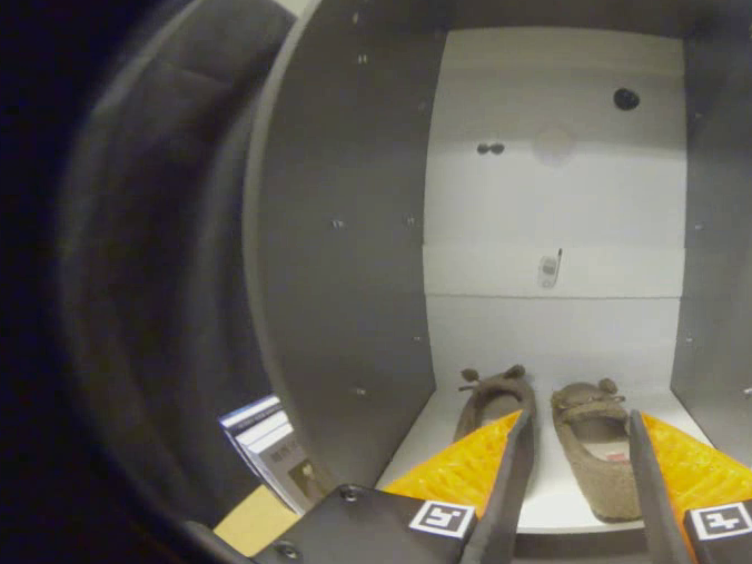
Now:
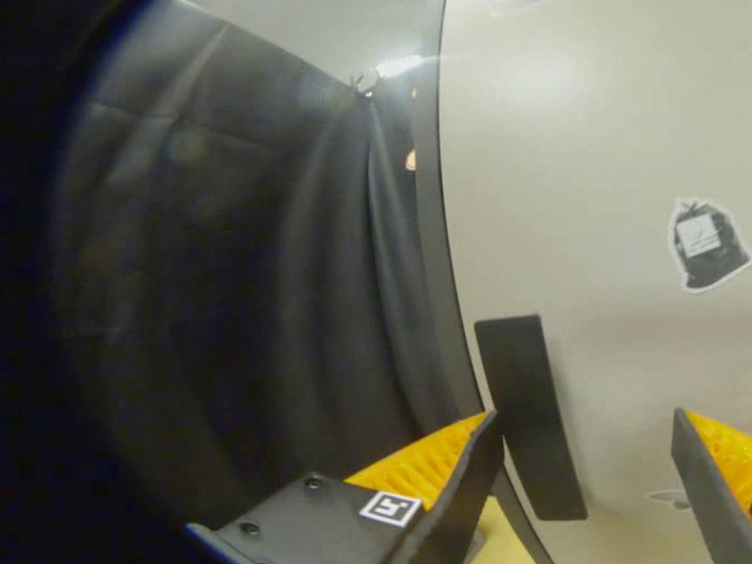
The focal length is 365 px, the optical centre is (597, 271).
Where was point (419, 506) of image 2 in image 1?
on the gripper
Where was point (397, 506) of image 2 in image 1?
on the gripper
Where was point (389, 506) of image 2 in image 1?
on the gripper
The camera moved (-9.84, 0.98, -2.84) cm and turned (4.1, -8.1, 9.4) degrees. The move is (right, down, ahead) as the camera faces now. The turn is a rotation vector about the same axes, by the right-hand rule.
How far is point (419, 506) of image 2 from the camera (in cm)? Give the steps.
In image 1: it moves with the camera, so can't triangulate
Estimated depth ≈ 6.6 cm
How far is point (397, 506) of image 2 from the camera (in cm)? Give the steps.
In image 1: it moves with the camera, so can't triangulate
Estimated depth ≈ 6.3 cm
